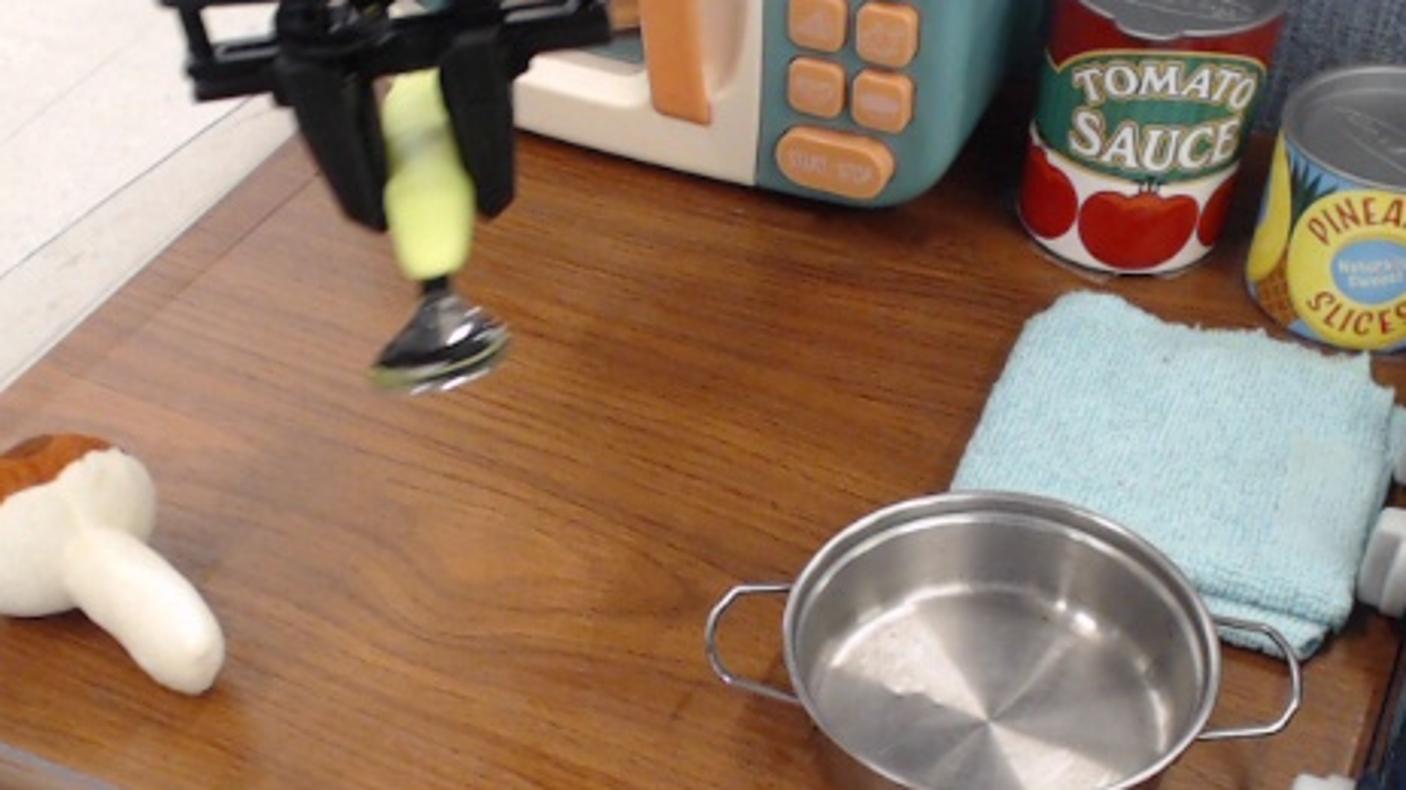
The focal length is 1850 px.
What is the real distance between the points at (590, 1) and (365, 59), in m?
0.055
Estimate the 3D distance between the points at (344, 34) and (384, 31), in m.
0.010
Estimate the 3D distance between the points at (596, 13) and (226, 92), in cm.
9.0
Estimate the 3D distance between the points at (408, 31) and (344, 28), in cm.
1.6
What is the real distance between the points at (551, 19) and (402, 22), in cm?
3.5
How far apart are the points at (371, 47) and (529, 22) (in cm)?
3.8
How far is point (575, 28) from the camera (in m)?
0.436
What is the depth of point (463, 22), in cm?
43.3
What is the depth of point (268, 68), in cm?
43.6
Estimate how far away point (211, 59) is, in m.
0.434
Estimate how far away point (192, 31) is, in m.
0.429
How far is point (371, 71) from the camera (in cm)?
43.9
